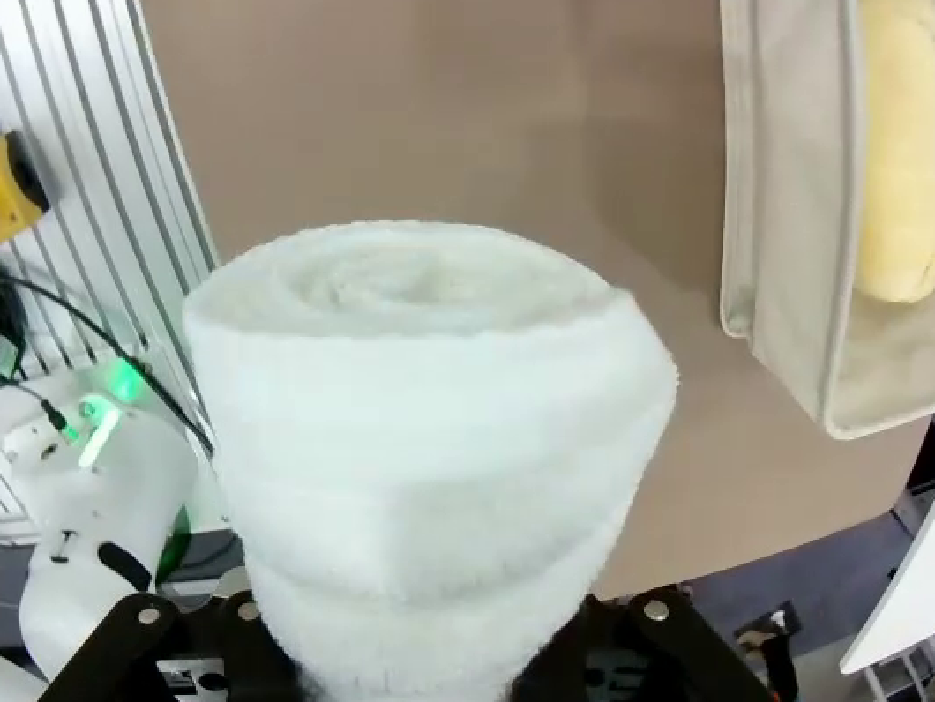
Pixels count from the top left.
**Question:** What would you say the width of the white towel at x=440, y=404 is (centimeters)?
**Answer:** 6.1 cm

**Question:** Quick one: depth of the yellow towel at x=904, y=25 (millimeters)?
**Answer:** 259 mm

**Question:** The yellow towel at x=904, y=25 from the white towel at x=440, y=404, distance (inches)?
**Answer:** 16.2 in

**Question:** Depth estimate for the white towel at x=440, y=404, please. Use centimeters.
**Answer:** 6.8 cm

